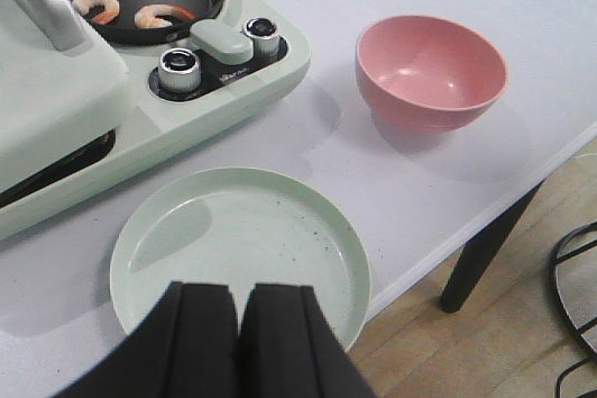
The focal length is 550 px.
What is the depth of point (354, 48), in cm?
59.6
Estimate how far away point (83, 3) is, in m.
0.500
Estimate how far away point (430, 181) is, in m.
0.483
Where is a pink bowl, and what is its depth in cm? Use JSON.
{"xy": [429, 75], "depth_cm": 55.0}
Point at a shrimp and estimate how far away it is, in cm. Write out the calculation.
Location: (147, 17)
Endpoints: (135, 16), (194, 16)
Apparent size = 194 - 135 = 59 px
Actual size ≈ 5.3 cm
Depth = focal length × actual size / apparent size = 550 × 5.3 / 59 = 49.4 cm
